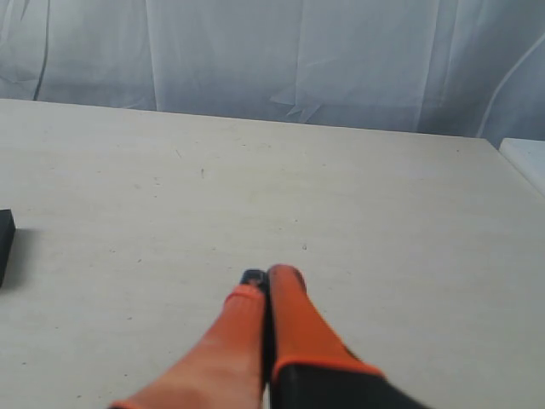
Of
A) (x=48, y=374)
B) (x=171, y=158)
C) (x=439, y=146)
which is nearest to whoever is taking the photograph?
(x=48, y=374)

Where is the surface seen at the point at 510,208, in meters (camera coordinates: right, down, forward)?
(0.290, 0.026, 0.514)

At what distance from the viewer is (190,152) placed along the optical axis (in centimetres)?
56.7

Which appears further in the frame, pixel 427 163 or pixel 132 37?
pixel 132 37

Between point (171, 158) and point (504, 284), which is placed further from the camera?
point (171, 158)

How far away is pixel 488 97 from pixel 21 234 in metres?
0.710

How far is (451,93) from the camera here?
2.348 ft

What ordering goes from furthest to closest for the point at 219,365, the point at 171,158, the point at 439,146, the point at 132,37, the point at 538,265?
1. the point at 132,37
2. the point at 439,146
3. the point at 171,158
4. the point at 538,265
5. the point at 219,365

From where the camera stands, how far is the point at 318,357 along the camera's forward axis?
0.074m

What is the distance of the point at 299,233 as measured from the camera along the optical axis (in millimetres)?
438

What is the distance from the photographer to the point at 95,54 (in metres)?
0.711

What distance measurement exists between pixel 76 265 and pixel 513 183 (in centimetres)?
53.7

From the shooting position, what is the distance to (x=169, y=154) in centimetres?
55.5

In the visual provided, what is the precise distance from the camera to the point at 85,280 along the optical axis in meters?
0.358

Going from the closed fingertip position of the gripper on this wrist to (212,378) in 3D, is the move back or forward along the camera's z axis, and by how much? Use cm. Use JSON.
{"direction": "back", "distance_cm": 5.4}

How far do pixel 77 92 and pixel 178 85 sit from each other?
18.3 centimetres

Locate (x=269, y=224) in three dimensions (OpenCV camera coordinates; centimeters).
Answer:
(-0.2, 4.0, 44.6)

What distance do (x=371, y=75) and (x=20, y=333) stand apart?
0.606 m

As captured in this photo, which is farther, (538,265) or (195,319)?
(538,265)

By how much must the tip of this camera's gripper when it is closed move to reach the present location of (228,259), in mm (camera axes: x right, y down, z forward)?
(-40, 36, 275)

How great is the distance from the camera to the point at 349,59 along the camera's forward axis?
2.276 ft

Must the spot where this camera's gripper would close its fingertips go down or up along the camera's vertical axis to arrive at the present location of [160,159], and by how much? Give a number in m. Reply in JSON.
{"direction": "up", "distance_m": 0.067}

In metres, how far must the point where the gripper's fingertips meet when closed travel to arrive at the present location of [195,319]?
0.234

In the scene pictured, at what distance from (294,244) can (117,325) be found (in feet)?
0.583

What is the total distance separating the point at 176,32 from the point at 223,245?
426 millimetres

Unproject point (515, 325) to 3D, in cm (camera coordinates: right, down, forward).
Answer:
(20.6, 11.7, 35.7)

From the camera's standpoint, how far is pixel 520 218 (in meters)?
0.496
